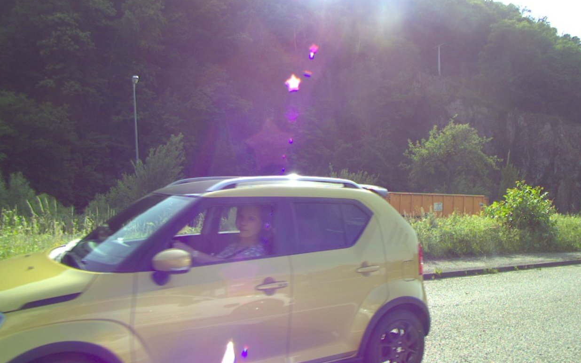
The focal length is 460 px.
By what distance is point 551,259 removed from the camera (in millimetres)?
10117

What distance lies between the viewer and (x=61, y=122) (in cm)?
6655

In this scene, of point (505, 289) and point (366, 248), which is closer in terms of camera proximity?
point (366, 248)

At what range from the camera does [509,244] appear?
11.9m

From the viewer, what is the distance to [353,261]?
3405 mm

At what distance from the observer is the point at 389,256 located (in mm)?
3543

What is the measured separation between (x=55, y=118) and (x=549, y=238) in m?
66.3

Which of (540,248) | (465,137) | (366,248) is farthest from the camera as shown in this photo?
(465,137)

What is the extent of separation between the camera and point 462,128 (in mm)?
38913

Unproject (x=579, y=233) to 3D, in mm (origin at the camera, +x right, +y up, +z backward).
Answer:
(8605, -1507, -14074)

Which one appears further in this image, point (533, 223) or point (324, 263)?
point (533, 223)

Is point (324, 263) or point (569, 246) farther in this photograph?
point (569, 246)

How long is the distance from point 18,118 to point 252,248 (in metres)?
71.8

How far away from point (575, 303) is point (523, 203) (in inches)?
320

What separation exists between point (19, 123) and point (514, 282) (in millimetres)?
70547

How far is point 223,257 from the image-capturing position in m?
2.94

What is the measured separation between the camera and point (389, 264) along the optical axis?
3.52 meters

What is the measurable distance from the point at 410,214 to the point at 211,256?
2.06 m

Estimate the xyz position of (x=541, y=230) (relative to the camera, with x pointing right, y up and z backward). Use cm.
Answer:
(696, -132, -1307)

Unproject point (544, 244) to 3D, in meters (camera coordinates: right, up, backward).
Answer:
(6.79, -1.63, -12.58)

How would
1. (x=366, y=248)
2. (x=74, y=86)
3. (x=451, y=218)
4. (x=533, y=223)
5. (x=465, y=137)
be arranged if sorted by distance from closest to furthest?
(x=366, y=248) → (x=451, y=218) → (x=533, y=223) → (x=465, y=137) → (x=74, y=86)

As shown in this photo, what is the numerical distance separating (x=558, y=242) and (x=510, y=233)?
67.1 inches

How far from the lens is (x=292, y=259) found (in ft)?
10.1
